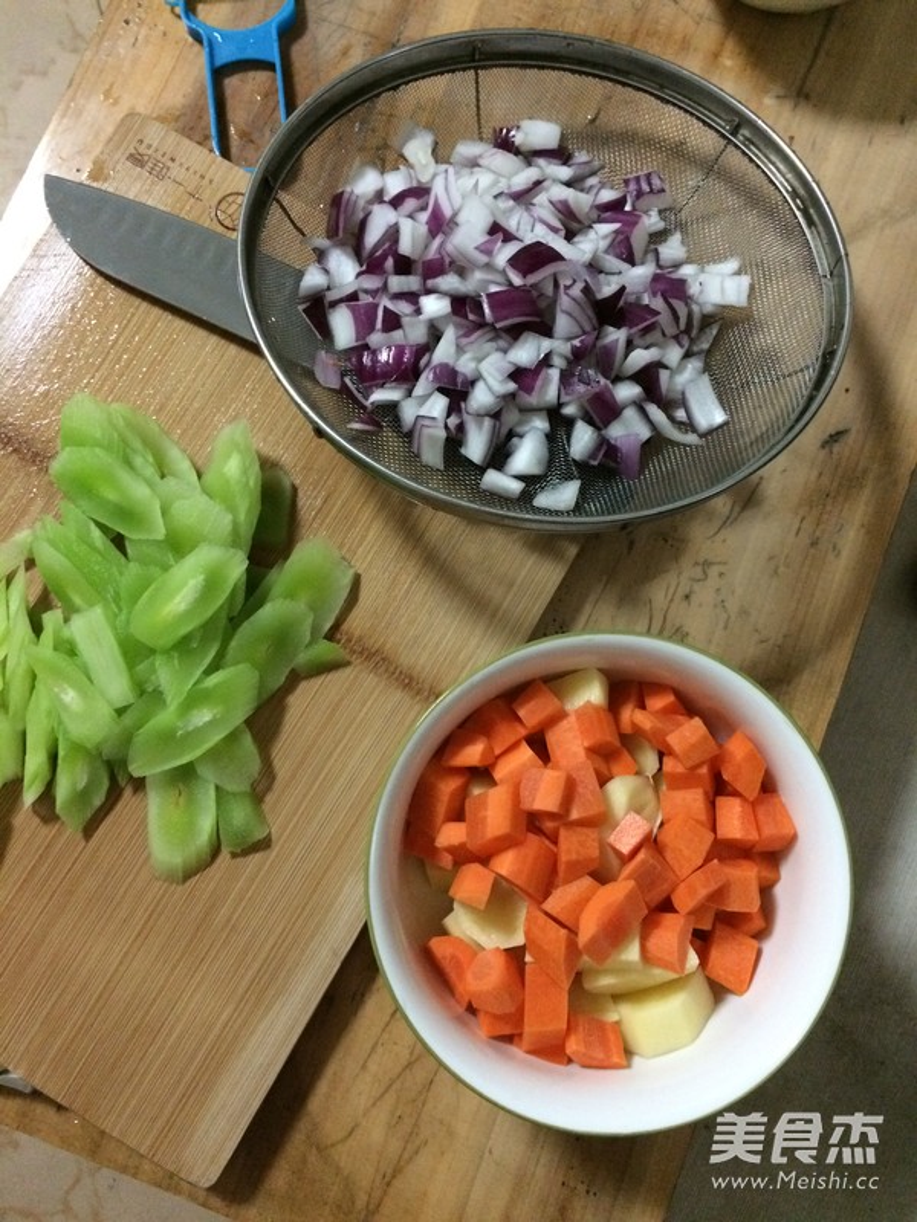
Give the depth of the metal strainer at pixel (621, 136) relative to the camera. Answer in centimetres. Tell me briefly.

The depth of the metal strainer at pixel (621, 136) is 51.5 cm.

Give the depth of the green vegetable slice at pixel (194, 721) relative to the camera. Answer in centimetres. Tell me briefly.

The depth of the green vegetable slice at pixel (194, 721) is 47.5 cm.

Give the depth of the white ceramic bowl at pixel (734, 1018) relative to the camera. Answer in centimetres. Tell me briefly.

The depth of the white ceramic bowl at pixel (734, 1018) is 43.5 cm.

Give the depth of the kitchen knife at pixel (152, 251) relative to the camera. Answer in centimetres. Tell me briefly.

The depth of the kitchen knife at pixel (152, 251) is 48.8 cm.

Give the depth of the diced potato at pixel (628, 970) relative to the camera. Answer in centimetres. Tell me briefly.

The depth of the diced potato at pixel (628, 970) is 43.1 cm.

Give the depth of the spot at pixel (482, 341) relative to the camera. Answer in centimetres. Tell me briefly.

The depth of the spot at pixel (482, 341) is 48.2 cm.

